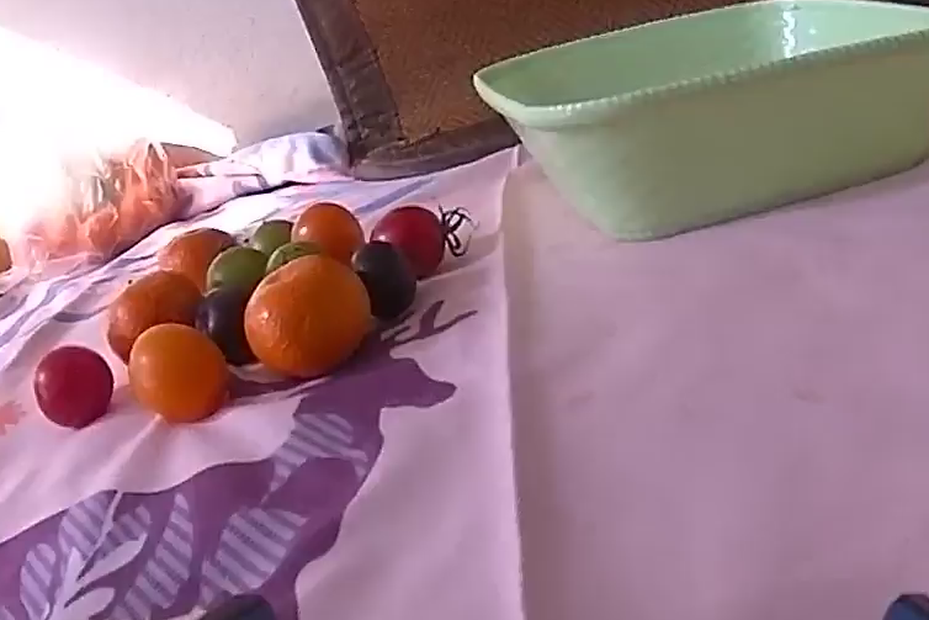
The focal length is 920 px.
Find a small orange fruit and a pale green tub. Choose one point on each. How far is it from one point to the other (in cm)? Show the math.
Small orange fruit: pixel (312, 310), depth ≈ 26.8 cm
Pale green tub: pixel (716, 115), depth ≈ 27.5 cm
Gap in the image plane ≈ 13.7 cm
Depth gap = 27.5 − 26.8 = 0.7 cm
Distance = √(gap in the image plane² + depth gap²) = √(13.7² + 0.7²) = 13.7 cm
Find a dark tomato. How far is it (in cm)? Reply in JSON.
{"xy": [73, 381], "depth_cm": 28.6}
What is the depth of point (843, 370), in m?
0.217
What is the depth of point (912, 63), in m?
0.283
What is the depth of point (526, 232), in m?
0.341
